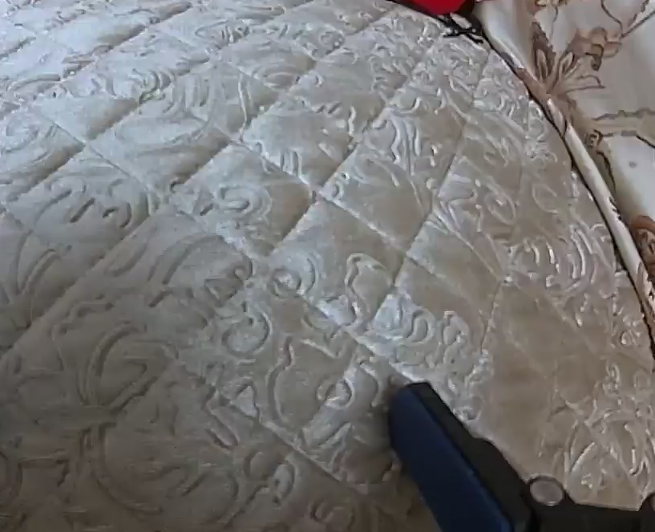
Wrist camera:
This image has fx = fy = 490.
how far away is point (392,71) from the camera in this shot
Around 211 mm

Report the depth value at point (199,236).
Around 129 mm

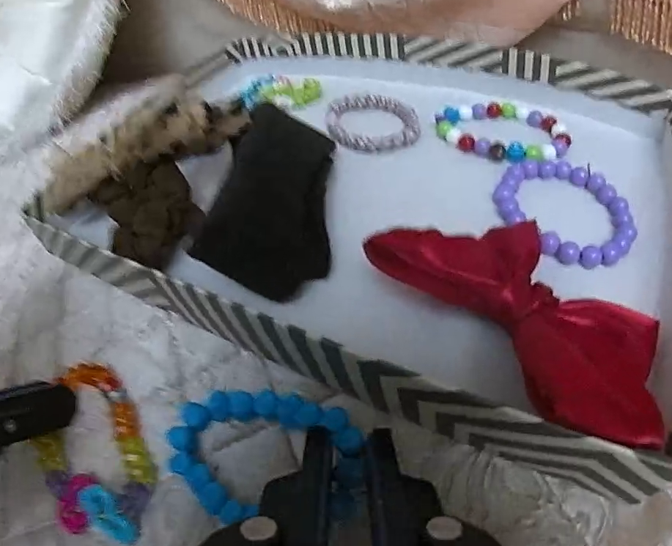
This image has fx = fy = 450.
how far away is point (439,487) from the camera in this shot
Around 119 mm

Report the depth value at point (395,31).
Around 330 mm

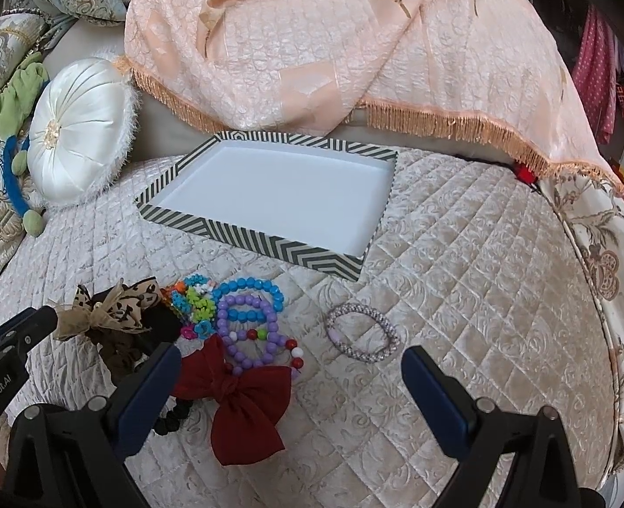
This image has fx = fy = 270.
how far away is point (98,201) from the camera in this shot
Around 418 mm

Report the depth value at point (302,212).
Around 330 mm

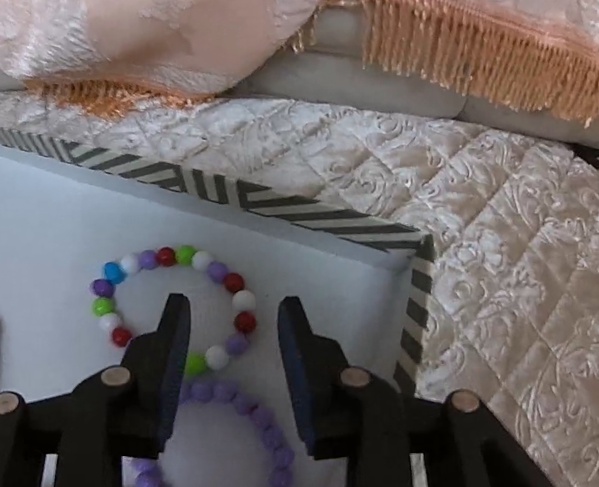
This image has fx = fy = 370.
how far away is point (399,198) from the camera in this shot
Around 190 mm

Report the depth value at point (164,334).
Around 94 mm

